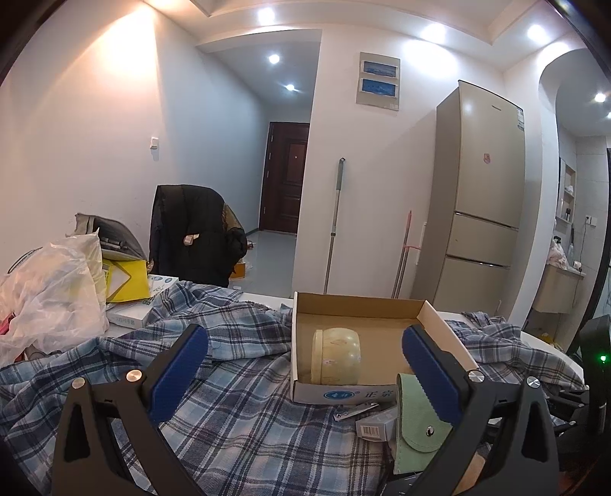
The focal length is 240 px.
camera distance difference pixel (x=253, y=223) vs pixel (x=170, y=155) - 2.5m
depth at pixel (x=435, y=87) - 1.2m
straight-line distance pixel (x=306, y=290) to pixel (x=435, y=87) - 2.0m
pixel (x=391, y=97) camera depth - 1.4m
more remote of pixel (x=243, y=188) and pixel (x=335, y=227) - pixel (x=243, y=188)
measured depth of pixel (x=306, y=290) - 1.9m
